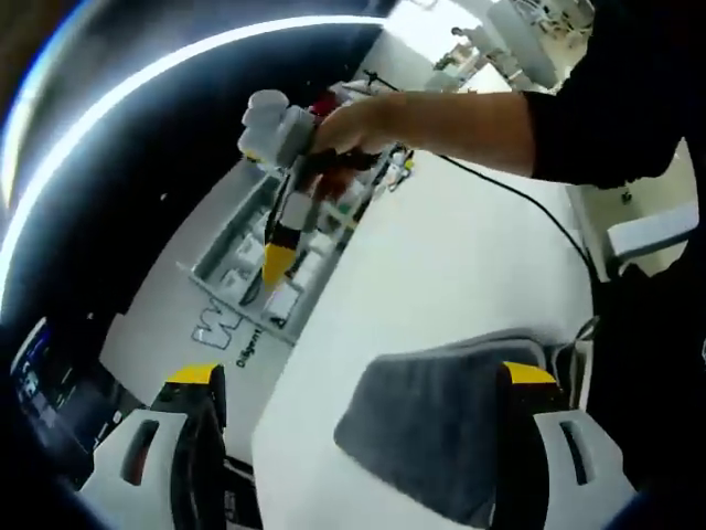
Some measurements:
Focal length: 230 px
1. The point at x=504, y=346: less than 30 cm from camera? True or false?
true
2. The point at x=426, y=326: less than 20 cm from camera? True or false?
false
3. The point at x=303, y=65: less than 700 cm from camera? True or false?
true
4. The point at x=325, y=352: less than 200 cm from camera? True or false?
true
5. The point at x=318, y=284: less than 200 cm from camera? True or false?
false
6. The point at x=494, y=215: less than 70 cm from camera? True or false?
true
